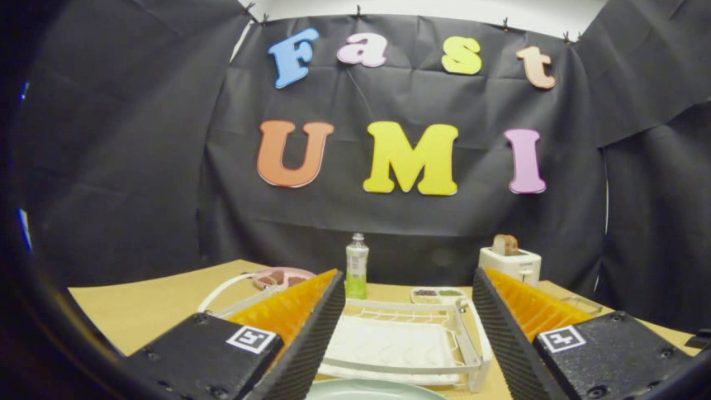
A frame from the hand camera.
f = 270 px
From this vantage point, how far off is the spot at 435,78? [inches] Round it. Tell me briefly.
Answer:
Roughly 39 inches.
From where this photo was taken, how far away is the spot at 252,75? [inches] Round it. Tell me briefly.
Answer:
It's 42 inches away.
From the camera's point of view, which is nearer: the spot at 234,145 or the spot at 296,272? Tell me briefly.
Answer:
It looks like the spot at 296,272 is nearer.
How far does the spot at 420,139 lie from the point of view of this shot? [inches] Round it. Tell me briefly.
Answer:
Roughly 38 inches.
How far apart, point to point, are the spot at 252,75 and the spot at 620,194? [inches] Round it. Tell me briefly.
Answer:
That's roughly 69 inches.
Looking at this photo, what's the depth of the spot at 620,194? [inches] Round it. Tell me briefly.
Answer:
I'd say 27 inches.
How far away does the spot at 369,72 sit from the point where this was shot? [inches] Round it. Tell me briefly.
Answer:
It's 40 inches away.
distance from the spot at 296,272 to the spot at 369,72? [inches] Round it. Tell me briefly.
Answer:
They're about 37 inches apart.
